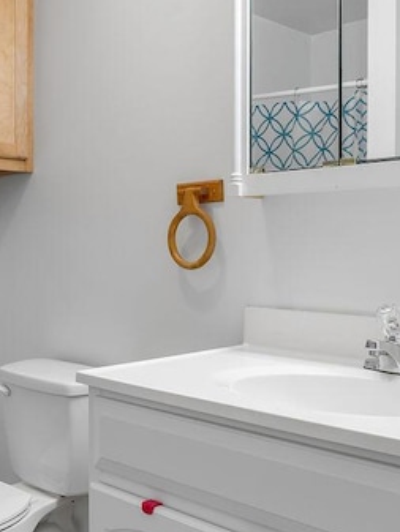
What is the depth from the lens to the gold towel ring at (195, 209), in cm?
203.5
